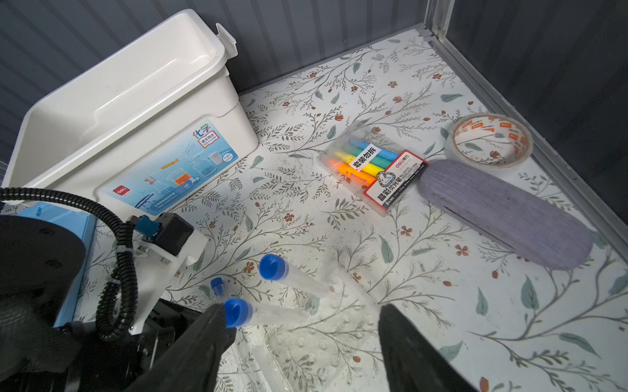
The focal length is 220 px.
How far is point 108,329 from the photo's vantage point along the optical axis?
162 mm

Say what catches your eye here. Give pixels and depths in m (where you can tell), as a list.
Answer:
- clear plastic rack (322,325)
- tape roll (489,141): 0.313 m
- marker pack (370,166): 0.327 m
- purple case (503,214): 0.233 m

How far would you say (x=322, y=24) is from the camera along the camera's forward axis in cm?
47.8

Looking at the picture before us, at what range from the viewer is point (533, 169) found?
0.917 feet

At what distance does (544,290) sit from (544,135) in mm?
245

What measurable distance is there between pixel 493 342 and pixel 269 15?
590 mm

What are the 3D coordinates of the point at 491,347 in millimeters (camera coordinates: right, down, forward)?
(187, 145, 217)

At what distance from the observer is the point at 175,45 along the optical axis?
1.366 feet

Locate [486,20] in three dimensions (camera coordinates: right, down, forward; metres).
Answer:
(0.325, -0.281, 0.386)

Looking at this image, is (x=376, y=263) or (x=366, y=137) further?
(x=366, y=137)

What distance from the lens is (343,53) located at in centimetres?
51.4

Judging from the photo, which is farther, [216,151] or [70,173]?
[216,151]

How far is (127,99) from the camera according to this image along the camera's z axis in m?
0.428

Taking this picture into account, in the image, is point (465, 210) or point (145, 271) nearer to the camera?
point (145, 271)

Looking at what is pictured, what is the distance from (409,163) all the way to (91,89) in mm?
557

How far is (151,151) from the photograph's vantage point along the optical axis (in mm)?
313

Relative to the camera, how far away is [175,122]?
0.303 meters

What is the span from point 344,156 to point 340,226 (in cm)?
10.5
